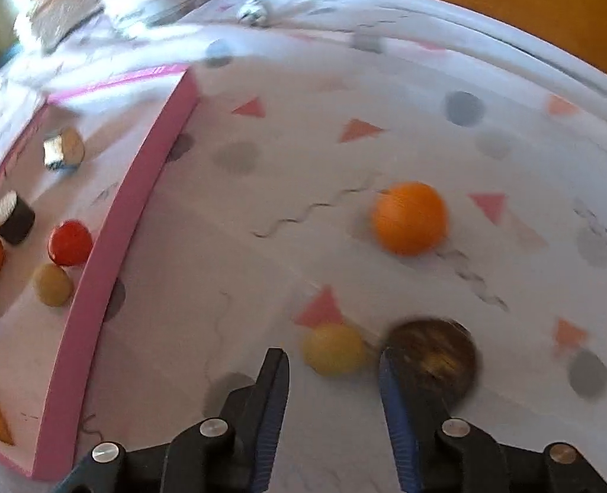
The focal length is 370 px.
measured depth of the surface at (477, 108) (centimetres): 23.5
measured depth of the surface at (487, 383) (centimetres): 15.1
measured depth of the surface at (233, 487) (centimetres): 6.2
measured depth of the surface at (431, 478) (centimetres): 6.1
